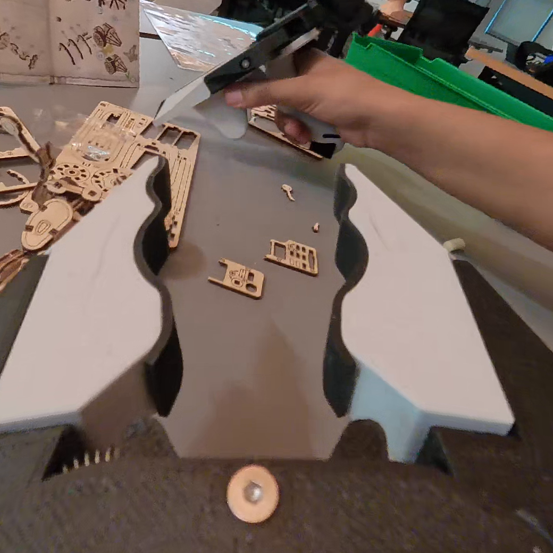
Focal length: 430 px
Q: Farther one, the spot at pixel (228, 262) or the spot at pixel (104, 231)?
1: the spot at pixel (104, 231)
2: the spot at pixel (228, 262)
A: 2
Q: The spot at pixel (104, 231) to the spot at pixel (267, 9), how far?
1: 8270 mm
2: 2409 mm
3: 4463 mm
4: 1300 mm
A: 3
Q: I need to know which is nearer the camera, the spot at pixel (267, 9) or the spot at pixel (26, 534).
1: the spot at pixel (26, 534)
2: the spot at pixel (267, 9)
A: 1
Q: How much farther into the scene does the spot at pixel (147, 208) lie than the spot at pixel (405, 319)? Use mm.
A: 23 mm.
Q: How far does the spot at pixel (69, 433) lie from the point of view of this shot?
1: 32 mm
2: 65 mm
A: 2
Q: Can you measure the spot at pixel (26, 534) to the spot at pixel (147, 208)?
1: 69 mm
2: 238 mm
3: 158 mm
4: 104 mm
A: 1
